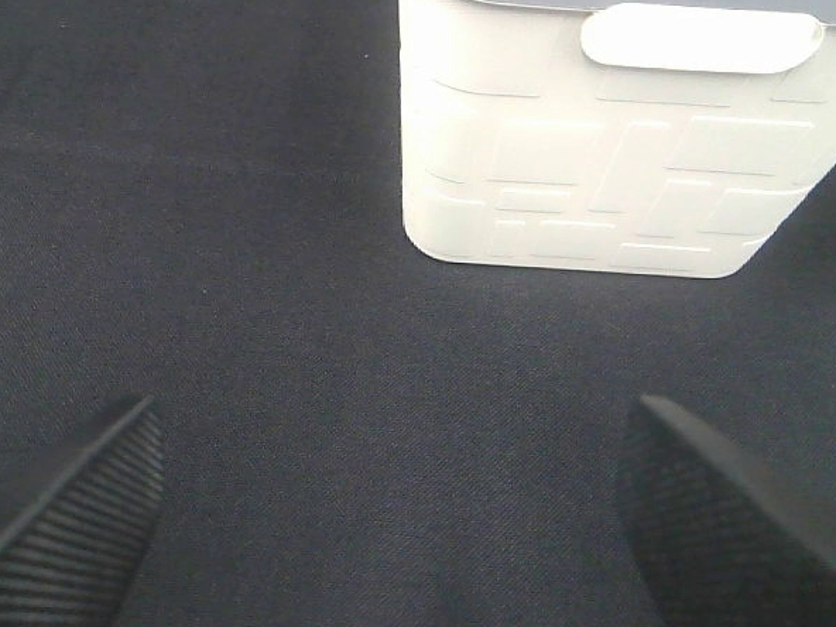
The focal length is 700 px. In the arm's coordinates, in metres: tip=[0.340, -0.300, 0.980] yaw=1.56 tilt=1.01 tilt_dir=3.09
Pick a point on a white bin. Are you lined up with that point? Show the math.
White bin: pixel (603, 134)
Going straight down, the gripper lands: below the image
Error right in the image ≈ 0.107 m
Error up in the image ≈ 0.193 m
Image right, in the arm's axes = (cos(yaw), sin(yaw)) = (cos(1.56), sin(1.56)) = (0.011, 1.000)
Image up, in the arm's axes = (-sin(yaw), cos(yaw)) = (-1.000, 0.011)
Move = error right × image right + error up × image up = 0.107 × (0.011, 1.000) + 0.193 × (-1.000, 0.011) = (-0.192, 0.109) m
Goal = tip + move = (0.340, -0.300) + (-0.192, 0.109) = (0.148, -0.191) m
Length of the move = √((-0.192)² + 0.109²) = 0.221 m
Lined up (within 0.02 m)? 0.221 ≥ 0.02, so no
